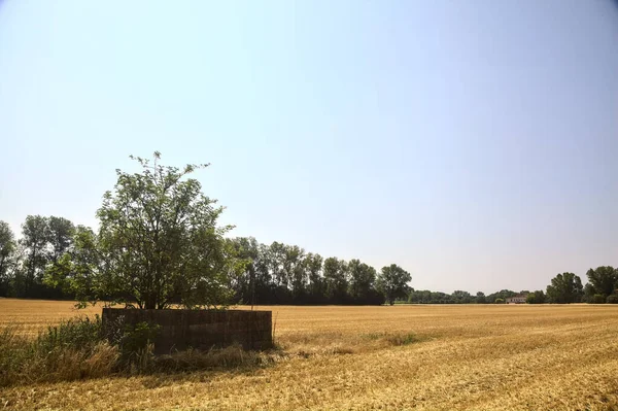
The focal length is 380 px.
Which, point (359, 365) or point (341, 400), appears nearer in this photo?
point (341, 400)

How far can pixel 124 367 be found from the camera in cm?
1106

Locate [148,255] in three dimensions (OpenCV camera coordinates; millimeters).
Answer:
(-6122, 1929, 14648)

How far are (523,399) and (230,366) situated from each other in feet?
27.4

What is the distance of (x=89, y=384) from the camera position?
30.6ft

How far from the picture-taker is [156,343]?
12.5 meters

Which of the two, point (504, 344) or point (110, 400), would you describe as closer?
point (110, 400)

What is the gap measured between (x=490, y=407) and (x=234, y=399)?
17.9 feet

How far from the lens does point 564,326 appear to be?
30391mm

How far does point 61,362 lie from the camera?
9898mm

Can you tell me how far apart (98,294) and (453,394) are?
12.6 metres

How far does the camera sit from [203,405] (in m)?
7.99

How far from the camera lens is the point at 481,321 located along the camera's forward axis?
118 feet

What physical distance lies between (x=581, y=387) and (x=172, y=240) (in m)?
13.6

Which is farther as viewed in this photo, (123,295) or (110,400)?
(123,295)

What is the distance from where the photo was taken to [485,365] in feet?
41.7

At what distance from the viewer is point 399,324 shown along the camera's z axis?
32969mm

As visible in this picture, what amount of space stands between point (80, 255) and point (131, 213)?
2364mm

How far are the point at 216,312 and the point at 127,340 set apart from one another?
11.4 feet

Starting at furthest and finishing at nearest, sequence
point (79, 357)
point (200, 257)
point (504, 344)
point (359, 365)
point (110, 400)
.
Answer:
point (504, 344) > point (200, 257) > point (359, 365) > point (79, 357) > point (110, 400)

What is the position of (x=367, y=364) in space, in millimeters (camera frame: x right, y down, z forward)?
(1987, 5416, 13086)

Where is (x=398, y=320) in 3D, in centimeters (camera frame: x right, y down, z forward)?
(920, 1191, 3956)

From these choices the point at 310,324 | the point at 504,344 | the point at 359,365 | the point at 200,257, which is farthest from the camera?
the point at 310,324
